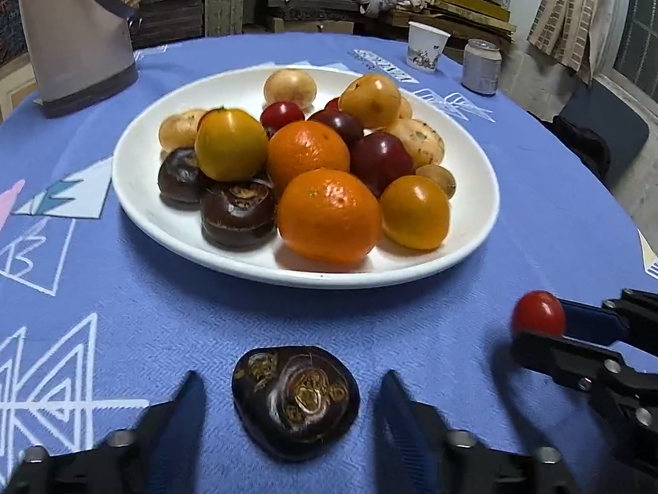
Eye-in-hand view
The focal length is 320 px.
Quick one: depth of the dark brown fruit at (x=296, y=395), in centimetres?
10.6 cm
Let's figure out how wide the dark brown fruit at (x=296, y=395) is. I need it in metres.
0.045 m
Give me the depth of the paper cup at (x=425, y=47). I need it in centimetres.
37.2 cm
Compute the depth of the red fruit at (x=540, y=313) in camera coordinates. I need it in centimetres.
10.7 cm
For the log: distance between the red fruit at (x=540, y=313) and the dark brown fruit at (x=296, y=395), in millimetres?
109 mm
